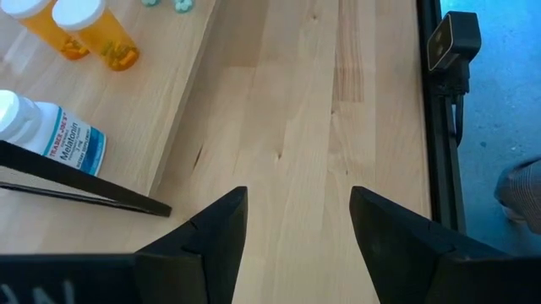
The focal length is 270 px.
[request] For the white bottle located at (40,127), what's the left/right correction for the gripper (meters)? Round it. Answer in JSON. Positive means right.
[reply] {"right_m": -0.18}
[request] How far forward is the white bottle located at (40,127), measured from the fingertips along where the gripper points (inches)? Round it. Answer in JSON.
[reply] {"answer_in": 4}
